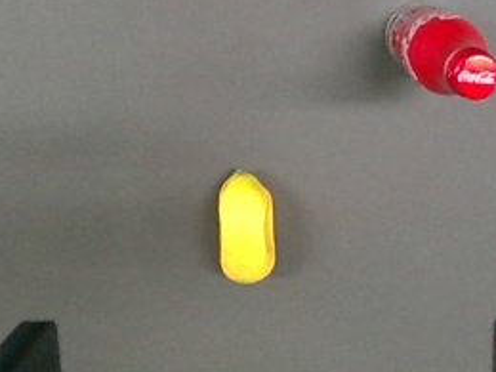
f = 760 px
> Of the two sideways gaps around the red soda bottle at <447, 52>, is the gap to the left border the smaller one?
no
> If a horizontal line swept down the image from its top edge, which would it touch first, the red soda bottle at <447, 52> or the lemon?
the red soda bottle
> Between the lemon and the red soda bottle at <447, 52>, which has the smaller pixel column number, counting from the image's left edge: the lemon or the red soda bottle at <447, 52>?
the lemon
